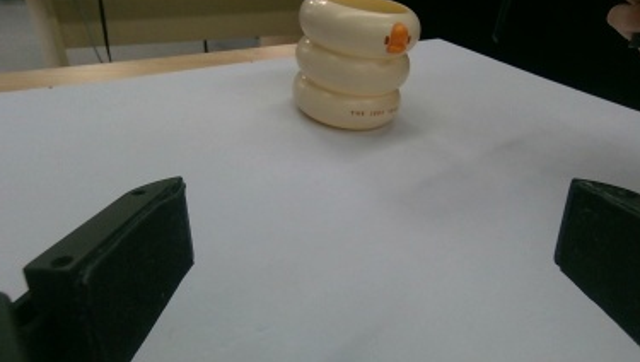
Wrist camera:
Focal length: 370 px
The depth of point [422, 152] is 12.6 in.
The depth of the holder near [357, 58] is 11.7 in.
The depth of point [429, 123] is 14.6 in.
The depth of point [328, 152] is 11.8 in.
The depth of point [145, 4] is 55.1 in.
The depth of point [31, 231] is 7.8 in.
